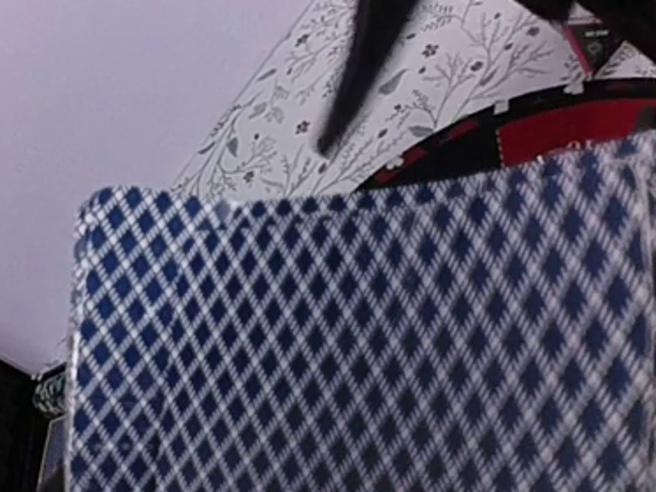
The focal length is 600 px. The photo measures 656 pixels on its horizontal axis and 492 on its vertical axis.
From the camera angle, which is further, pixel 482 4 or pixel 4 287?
pixel 4 287

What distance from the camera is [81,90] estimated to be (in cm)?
55.6

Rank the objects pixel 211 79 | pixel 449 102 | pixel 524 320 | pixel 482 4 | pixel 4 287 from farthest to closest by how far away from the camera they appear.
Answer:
pixel 211 79 → pixel 4 287 → pixel 482 4 → pixel 449 102 → pixel 524 320

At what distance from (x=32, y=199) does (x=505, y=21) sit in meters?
0.486

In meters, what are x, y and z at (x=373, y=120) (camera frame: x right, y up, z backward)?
(0.040, 0.107, -0.508)

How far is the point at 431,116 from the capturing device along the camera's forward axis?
1.536ft

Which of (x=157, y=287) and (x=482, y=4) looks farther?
(x=482, y=4)

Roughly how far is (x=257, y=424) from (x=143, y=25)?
593 mm

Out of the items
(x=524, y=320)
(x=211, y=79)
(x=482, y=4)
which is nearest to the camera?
(x=524, y=320)

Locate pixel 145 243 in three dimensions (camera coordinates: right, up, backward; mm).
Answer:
(-23, 0, -74)

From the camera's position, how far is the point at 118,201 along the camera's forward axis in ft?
0.250

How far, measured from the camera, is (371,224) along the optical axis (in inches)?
2.53

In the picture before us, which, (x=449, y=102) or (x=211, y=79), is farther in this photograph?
(x=211, y=79)

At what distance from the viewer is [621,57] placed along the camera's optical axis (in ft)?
1.252

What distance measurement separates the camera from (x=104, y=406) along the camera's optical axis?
7.2cm

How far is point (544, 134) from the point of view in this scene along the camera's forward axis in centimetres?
39.2

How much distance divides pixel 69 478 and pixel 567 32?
1.501 feet

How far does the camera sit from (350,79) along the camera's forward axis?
6.02 inches

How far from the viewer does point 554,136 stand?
1.271ft

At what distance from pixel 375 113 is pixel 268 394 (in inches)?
18.33

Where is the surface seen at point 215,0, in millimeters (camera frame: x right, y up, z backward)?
(-121, 270, -612)

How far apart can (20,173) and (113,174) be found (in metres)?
0.103
